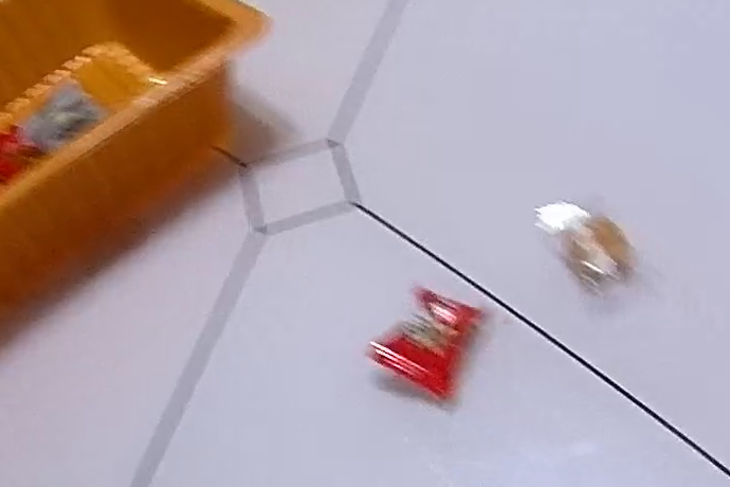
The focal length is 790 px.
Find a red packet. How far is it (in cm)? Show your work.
Pixel: (427, 347)
Opposite edges: (408, 380), (440, 296)
Span in the image = √((440 − 408)² + (380 − 296)²) = 90 px
Physical span ≈ 3.3 cm
Depth = focal length × physical span ÷ span in the image = 790 × 3.3 ÷ 90 = 29.0 cm
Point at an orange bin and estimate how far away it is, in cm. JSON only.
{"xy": [146, 37], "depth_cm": 44.1}
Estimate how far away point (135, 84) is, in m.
0.450
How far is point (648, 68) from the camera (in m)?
0.345
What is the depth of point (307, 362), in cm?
30.8
